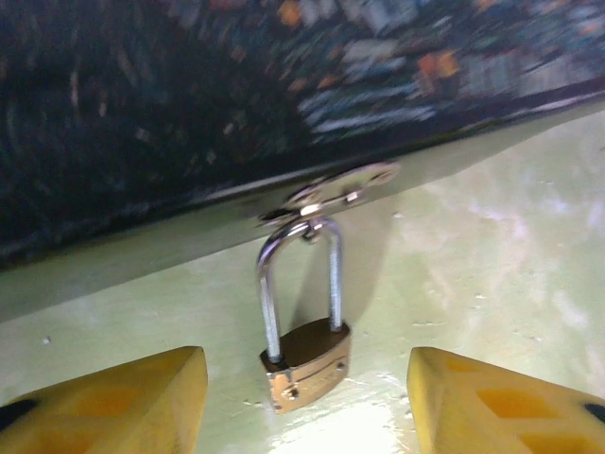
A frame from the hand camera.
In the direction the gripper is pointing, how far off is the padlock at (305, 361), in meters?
about 0.008 meters
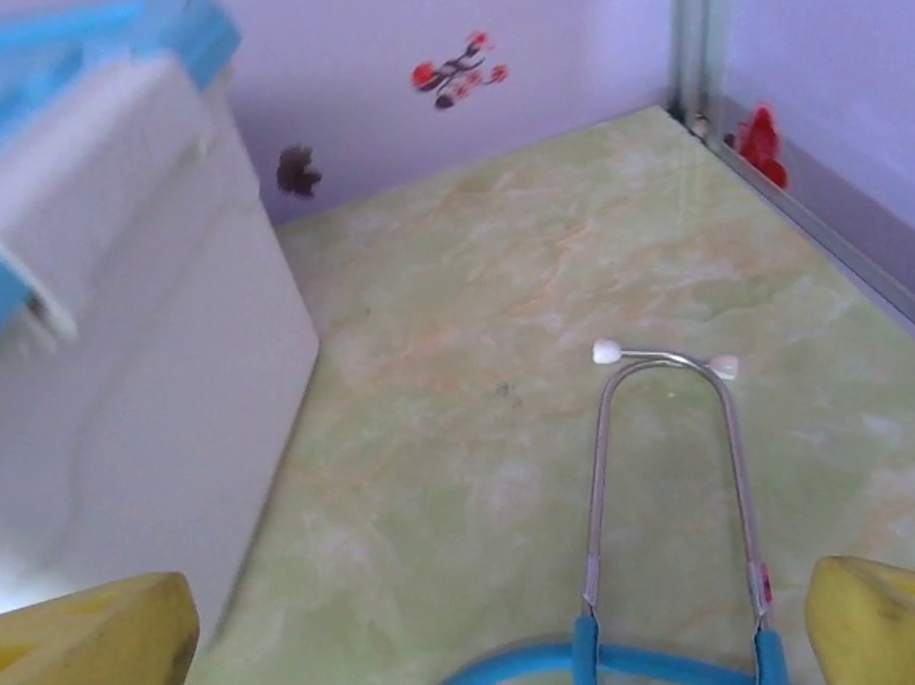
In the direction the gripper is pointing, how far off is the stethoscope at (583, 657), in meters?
about 0.075 meters
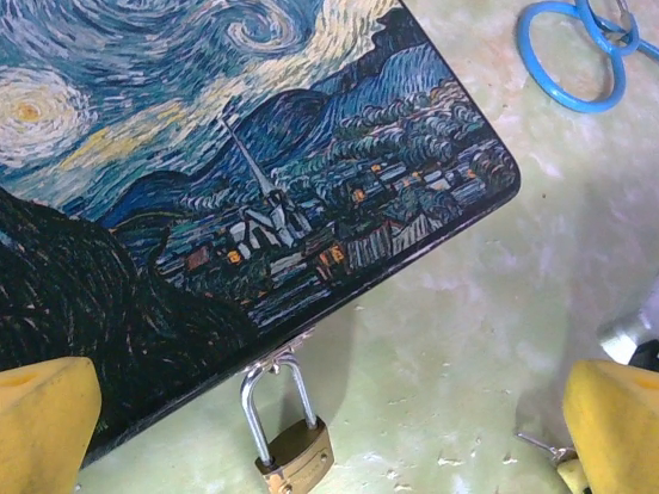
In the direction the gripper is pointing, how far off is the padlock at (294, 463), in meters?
about 0.037 meters
